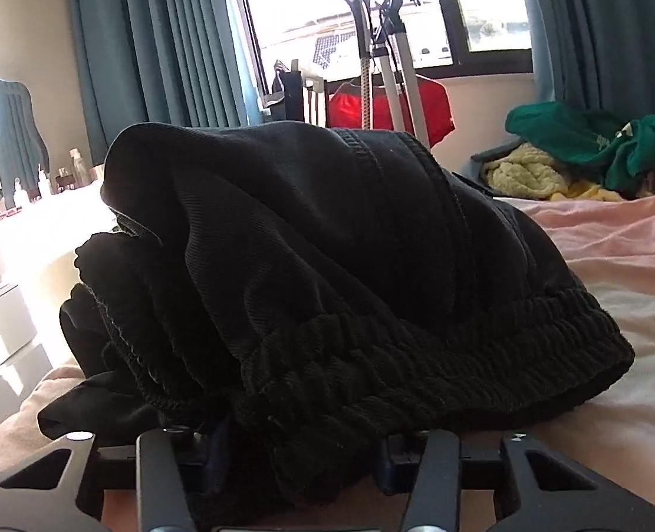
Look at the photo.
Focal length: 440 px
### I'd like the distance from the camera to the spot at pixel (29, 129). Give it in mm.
1385 millimeters.

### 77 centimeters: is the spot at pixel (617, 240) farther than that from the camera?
No.

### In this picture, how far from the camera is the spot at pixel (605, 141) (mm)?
1215 millimeters.

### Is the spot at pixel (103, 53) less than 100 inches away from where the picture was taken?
Yes.

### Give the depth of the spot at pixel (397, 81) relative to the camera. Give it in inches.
44.1 inches.

